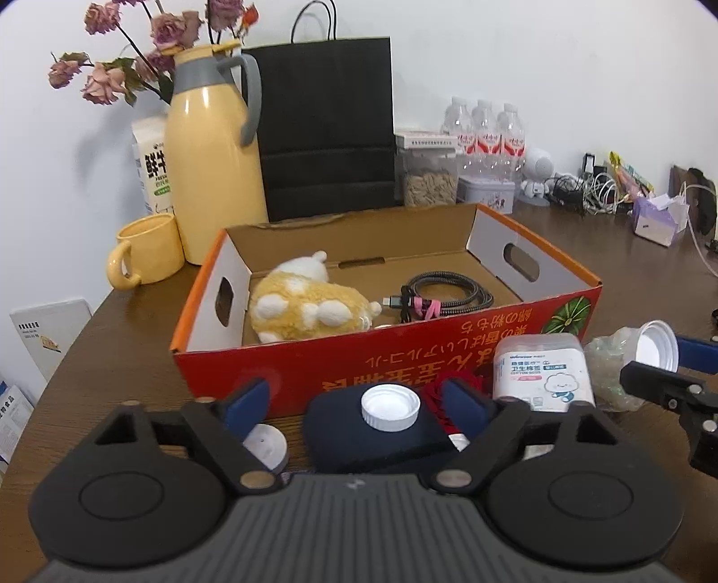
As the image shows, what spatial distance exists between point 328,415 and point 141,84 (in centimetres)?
56.8

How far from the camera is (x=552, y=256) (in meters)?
0.287

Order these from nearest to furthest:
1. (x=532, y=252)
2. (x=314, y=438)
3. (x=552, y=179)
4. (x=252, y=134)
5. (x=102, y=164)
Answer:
(x=314, y=438), (x=532, y=252), (x=252, y=134), (x=102, y=164), (x=552, y=179)

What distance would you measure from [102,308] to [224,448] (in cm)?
43.2

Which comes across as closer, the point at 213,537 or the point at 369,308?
the point at 213,537

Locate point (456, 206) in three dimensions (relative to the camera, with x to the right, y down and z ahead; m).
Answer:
(0.129, -0.120, 0.408)

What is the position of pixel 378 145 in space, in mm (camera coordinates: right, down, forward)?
(37, -262, 528)

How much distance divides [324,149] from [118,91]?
36.6 centimetres

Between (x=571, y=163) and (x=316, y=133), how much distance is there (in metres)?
0.659

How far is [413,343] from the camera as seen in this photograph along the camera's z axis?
205 millimetres

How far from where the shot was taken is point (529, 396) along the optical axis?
0.163 metres

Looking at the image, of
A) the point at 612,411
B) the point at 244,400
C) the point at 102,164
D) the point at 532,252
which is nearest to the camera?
the point at 244,400

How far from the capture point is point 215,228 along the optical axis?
16.56 inches

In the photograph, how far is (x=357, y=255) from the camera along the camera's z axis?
41.8 centimetres

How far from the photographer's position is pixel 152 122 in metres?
0.415

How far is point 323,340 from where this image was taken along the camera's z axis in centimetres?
18.8

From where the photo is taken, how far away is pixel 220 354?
18.0 centimetres

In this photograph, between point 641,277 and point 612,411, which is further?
point 641,277

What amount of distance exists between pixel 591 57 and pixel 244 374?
1.016m

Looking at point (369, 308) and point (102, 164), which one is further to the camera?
point (102, 164)

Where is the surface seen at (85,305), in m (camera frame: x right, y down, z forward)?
(-0.751, 0.017, 0.706)

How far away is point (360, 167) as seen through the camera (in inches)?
21.50

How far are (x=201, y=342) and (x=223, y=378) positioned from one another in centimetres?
4.1
